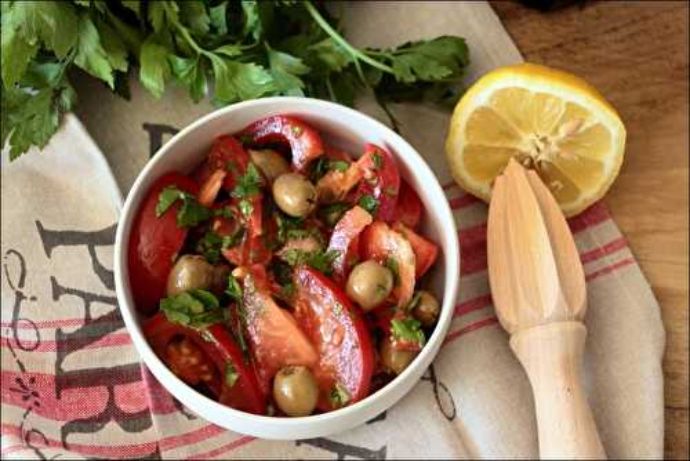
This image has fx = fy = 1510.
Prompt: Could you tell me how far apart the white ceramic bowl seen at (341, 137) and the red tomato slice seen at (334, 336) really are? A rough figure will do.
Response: approx. 9 centimetres

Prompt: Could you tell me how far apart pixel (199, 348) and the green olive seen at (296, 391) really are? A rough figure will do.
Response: approx. 4 centimetres

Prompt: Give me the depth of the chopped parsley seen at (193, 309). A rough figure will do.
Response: approx. 56 centimetres

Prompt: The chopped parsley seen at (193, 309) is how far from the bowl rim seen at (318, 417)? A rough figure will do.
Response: approx. 6 centimetres

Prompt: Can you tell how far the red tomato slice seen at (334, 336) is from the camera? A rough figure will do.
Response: approx. 56 centimetres

